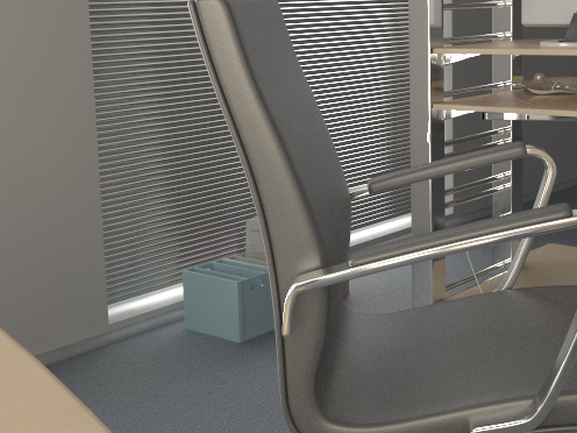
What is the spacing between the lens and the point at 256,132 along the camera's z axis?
128 cm

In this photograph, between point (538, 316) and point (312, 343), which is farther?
point (538, 316)

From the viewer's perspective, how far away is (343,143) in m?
4.16

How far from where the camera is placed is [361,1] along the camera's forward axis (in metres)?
4.15

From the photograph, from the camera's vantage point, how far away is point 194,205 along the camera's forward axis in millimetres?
3579

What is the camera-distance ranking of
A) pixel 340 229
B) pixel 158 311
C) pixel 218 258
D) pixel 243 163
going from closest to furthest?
1. pixel 243 163
2. pixel 340 229
3. pixel 158 311
4. pixel 218 258

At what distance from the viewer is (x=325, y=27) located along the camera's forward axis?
4.00m

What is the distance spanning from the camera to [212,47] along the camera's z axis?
1260 millimetres

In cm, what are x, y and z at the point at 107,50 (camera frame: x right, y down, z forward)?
(-57, -52, 321)

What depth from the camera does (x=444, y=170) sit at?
1.75m

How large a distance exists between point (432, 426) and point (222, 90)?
1.65ft

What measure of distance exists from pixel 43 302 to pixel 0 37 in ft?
2.56

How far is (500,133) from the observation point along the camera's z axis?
332 cm

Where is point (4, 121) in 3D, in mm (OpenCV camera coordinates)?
(-797, -266, 2880)

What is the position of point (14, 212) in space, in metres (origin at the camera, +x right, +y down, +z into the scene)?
(-0.78, -0.01, 2.94)

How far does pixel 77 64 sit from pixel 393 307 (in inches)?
52.1

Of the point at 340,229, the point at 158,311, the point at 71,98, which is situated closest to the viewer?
the point at 340,229

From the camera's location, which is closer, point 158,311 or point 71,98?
point 71,98

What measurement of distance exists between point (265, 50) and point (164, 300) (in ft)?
7.11

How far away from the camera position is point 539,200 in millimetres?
1746

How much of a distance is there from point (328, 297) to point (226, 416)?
4.61 feet

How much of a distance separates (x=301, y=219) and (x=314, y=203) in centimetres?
6

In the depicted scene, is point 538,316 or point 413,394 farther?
point 538,316
